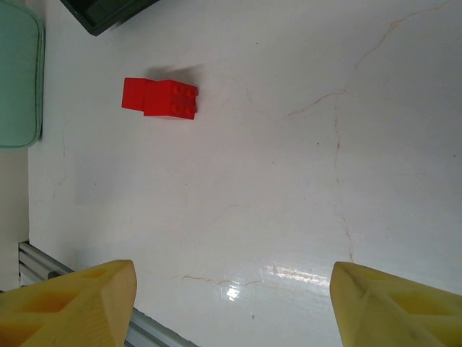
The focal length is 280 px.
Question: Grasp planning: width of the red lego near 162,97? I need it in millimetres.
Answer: 30

